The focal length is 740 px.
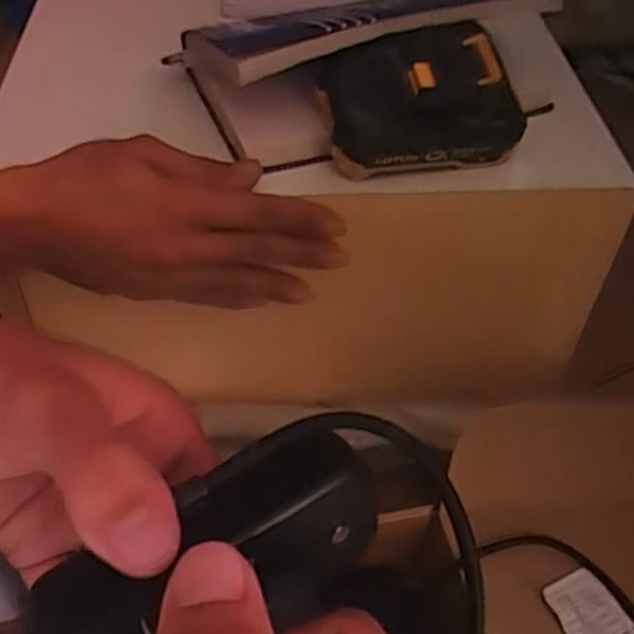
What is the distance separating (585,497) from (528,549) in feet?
0.188

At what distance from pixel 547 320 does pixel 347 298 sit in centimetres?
13.7

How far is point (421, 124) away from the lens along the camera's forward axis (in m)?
0.424

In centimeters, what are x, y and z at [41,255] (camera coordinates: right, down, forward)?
(-15.1, -3.3, 40.0)

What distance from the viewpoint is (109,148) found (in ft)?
1.311

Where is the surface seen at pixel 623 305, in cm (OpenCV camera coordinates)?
(25.9, -0.9, 63.7)

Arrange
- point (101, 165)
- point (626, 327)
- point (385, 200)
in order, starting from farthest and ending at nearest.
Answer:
point (626, 327), point (385, 200), point (101, 165)

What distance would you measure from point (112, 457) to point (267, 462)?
1.87 inches

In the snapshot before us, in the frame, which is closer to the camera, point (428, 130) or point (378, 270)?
point (428, 130)

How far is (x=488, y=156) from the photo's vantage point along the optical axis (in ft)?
1.470

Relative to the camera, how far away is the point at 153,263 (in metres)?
0.407

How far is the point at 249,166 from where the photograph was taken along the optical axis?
421 mm

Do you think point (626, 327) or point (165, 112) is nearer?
point (165, 112)

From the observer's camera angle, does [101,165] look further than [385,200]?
No

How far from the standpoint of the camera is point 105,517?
178mm

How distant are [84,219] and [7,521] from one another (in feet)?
0.629

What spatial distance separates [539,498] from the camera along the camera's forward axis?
1.553 ft

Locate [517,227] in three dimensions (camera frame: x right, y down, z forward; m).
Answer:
(0.123, -0.055, 0.459)

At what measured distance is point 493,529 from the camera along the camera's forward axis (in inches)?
18.01

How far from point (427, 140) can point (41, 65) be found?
0.771 meters

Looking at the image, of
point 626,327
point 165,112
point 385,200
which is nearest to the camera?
point 385,200

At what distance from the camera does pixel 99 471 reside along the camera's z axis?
18.2cm

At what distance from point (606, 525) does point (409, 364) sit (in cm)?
16.3
